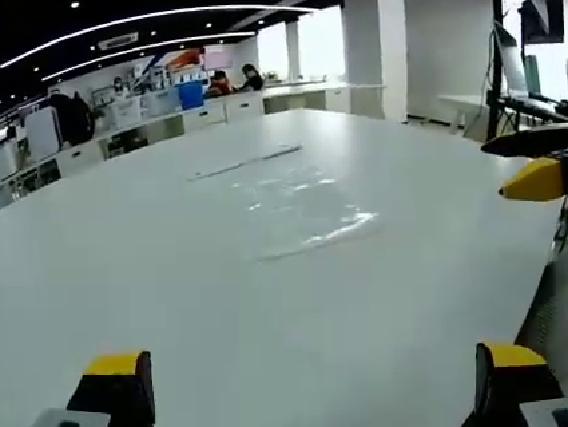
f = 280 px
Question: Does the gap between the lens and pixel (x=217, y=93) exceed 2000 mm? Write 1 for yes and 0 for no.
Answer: 1

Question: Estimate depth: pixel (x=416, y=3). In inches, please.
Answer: Depth: 145.2 in.

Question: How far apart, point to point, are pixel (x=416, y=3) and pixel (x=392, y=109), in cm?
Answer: approx 228.1 cm

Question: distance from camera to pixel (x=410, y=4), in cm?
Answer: I'd say 378.3 cm.

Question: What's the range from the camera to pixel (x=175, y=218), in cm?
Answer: I'd estimate 41.2 cm.

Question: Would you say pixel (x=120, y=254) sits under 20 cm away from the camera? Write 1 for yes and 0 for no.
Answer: 0

